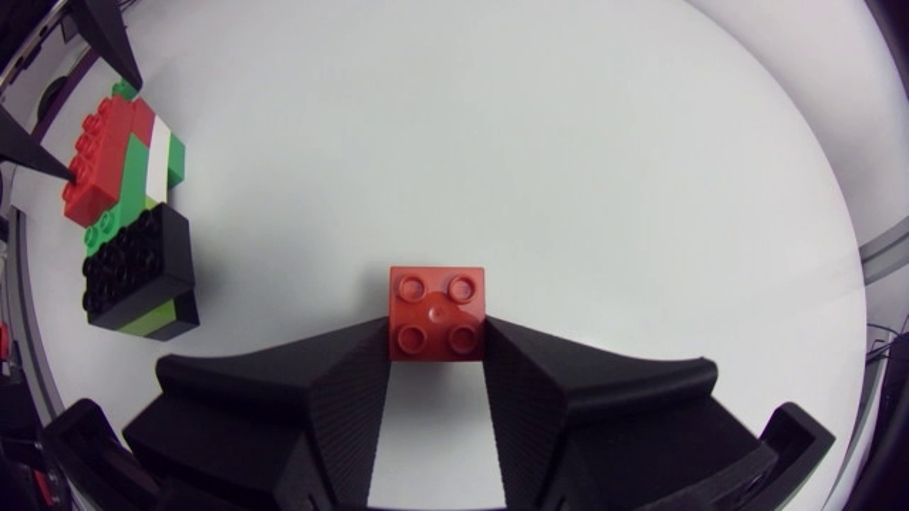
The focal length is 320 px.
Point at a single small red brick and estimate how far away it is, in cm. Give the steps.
Location: (438, 304)
Endpoints: (388, 314), (485, 314)
Apparent span = 485 − 388 = 97 px
Actual span ≈ 3.3 cm
Distance from the camera = focal length × actual span / apparent span = 320 × 3.3 / 97 = 10.9 cm
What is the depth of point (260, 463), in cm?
2.9
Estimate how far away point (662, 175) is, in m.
0.166
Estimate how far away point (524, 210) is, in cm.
15.3
